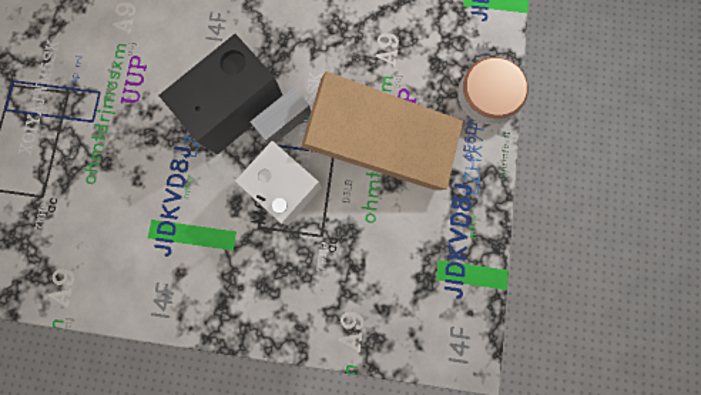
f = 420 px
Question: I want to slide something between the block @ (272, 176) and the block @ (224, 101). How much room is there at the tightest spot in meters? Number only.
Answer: 0.053

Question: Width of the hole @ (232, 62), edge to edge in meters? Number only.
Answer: 0.032

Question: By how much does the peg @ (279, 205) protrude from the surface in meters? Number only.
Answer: 0.007

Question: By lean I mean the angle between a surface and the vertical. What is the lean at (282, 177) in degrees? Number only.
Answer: 90

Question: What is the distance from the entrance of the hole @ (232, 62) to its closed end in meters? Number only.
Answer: 0.010

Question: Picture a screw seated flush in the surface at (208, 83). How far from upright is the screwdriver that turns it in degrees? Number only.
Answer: 0

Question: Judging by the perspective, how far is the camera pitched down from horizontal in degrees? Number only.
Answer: 84

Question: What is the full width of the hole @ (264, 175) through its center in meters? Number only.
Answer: 0.017

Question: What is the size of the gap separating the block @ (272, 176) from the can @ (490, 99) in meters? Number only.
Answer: 0.220

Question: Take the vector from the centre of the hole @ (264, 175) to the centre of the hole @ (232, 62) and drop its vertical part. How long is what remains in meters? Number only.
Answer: 0.143

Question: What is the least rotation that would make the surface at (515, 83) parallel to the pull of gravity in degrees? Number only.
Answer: 90

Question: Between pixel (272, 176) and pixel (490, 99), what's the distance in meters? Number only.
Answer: 0.296

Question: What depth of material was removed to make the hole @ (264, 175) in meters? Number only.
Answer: 0.006

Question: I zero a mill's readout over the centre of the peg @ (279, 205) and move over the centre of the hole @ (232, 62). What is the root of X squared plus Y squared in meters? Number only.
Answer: 0.184

